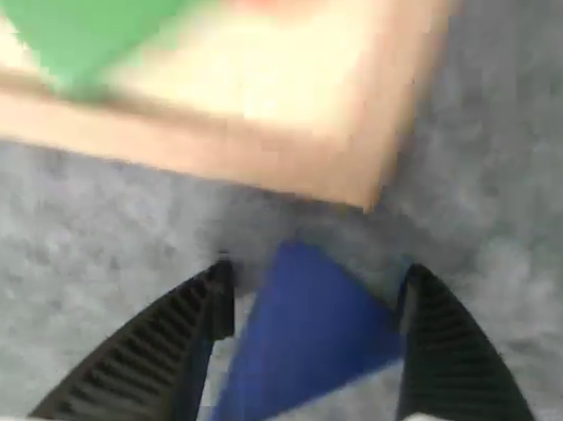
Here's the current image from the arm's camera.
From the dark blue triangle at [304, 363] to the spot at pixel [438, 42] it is 7.5 cm.
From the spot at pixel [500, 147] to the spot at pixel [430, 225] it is 2.3 cm.
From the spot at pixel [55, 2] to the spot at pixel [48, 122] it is 2.3 cm.
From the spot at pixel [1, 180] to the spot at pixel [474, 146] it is 10.7 cm.
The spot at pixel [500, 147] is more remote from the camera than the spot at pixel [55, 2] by 2.1 cm.
